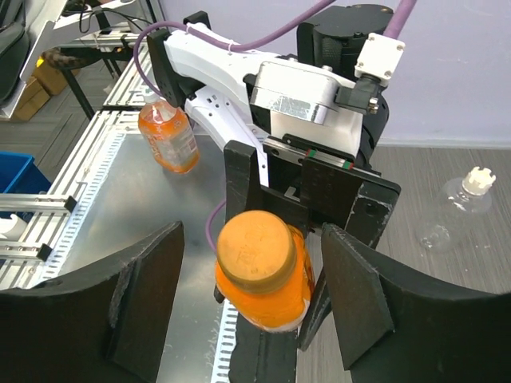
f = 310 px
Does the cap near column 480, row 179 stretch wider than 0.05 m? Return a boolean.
false
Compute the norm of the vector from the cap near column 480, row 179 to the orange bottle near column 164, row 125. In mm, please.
525 mm
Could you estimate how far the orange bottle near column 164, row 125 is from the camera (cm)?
59.6 cm
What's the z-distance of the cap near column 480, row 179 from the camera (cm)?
42.6 cm
